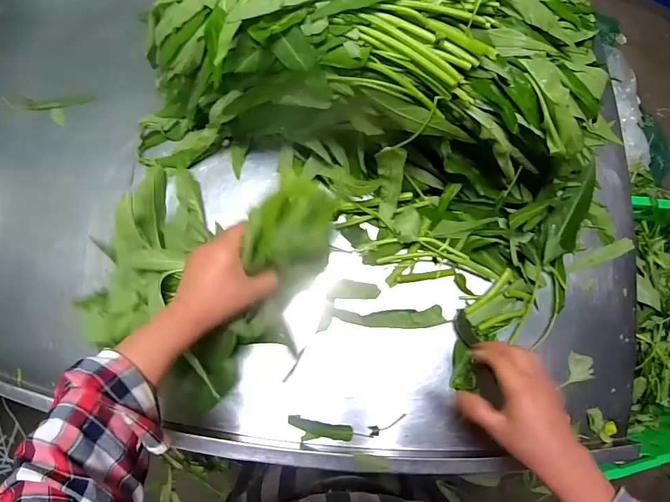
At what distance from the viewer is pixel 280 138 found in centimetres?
52.8

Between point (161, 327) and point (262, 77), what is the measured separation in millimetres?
250

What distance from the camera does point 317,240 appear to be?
16.37 inches

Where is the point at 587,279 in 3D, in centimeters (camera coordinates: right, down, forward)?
(33.2, 3.7, 49.4)

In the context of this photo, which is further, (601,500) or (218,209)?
(218,209)

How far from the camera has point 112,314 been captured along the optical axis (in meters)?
0.442

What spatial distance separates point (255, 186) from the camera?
0.529m

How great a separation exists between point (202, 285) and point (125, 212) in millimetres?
149

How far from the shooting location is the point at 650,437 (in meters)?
0.712

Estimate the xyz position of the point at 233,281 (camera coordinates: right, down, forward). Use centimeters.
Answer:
(-9.5, 2.8, 39.2)

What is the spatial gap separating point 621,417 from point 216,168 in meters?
0.638

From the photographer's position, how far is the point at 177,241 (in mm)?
499

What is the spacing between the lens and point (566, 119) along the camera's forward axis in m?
0.343

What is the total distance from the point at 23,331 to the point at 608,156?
2.930 ft

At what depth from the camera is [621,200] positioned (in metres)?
0.511

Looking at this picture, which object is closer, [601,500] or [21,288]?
[601,500]

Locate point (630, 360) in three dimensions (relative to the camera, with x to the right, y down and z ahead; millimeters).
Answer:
(410, 152, 477)

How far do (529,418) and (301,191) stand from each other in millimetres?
290

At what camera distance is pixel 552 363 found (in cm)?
47.3

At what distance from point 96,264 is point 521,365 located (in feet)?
1.700
